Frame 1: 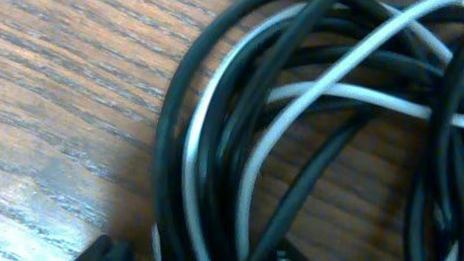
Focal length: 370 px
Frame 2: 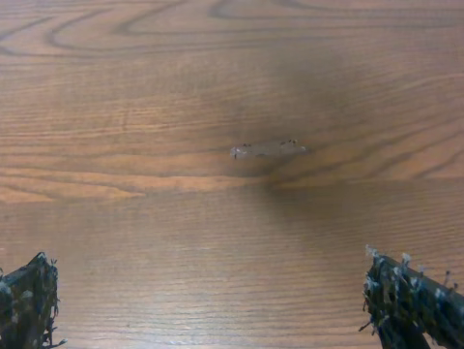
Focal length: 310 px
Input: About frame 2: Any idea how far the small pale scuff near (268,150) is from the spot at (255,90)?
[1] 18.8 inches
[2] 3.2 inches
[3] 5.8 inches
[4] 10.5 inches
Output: 2
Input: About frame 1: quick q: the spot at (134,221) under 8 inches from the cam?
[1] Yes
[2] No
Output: 1
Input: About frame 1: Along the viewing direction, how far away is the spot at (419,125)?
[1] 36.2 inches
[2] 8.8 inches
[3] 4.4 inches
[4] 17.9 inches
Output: 3
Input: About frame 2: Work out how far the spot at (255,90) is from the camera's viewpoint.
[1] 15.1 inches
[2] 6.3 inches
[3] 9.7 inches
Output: 1
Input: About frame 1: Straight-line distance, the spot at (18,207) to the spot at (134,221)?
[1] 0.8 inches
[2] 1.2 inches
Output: 2
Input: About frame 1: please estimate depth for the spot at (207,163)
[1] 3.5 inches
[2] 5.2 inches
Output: 1
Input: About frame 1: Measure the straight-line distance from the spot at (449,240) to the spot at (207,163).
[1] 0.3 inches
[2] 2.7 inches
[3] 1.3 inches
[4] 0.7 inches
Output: 2
